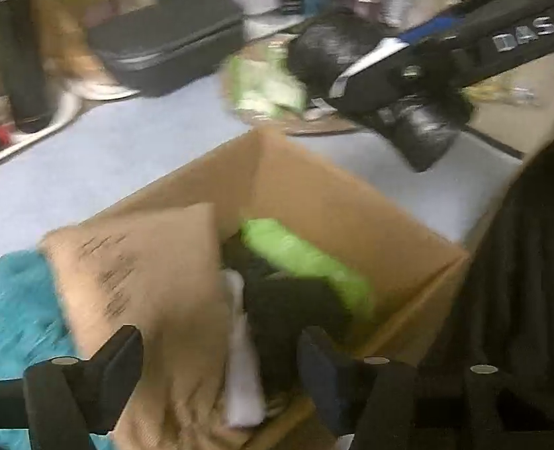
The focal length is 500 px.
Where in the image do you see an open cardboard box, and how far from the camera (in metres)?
[359, 194], 0.298 metres

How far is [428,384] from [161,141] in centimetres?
50.6

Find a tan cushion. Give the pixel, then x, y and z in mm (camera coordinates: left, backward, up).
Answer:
(147, 287), at (52, -194, -26)

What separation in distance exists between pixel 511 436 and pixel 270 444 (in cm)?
13.5

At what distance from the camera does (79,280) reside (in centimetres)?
17.6

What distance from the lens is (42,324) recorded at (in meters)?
0.187

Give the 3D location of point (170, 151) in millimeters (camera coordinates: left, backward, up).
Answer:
(121, -548, 85)

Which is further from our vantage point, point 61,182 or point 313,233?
point 61,182

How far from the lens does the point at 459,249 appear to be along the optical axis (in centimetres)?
26.3

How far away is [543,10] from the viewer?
0.133 metres

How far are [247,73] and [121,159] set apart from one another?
0.661 feet

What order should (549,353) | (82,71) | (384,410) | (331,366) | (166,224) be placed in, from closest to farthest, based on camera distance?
(384,410) → (331,366) → (166,224) → (549,353) → (82,71)

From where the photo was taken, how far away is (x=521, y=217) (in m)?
0.339

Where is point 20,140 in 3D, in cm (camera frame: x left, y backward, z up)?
(31.2, -53.8, 10.5)

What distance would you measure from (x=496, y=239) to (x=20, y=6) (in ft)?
1.691

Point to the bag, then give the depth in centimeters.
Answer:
(333,49), 21.8 centimeters

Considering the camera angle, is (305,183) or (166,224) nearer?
(166,224)

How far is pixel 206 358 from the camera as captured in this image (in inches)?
8.52

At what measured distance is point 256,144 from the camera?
32.9 cm

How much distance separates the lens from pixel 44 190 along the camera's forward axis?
486 millimetres

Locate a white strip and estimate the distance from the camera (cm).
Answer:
(243, 380), 22.1 cm

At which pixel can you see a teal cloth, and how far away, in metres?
(15, 314), 0.186 metres
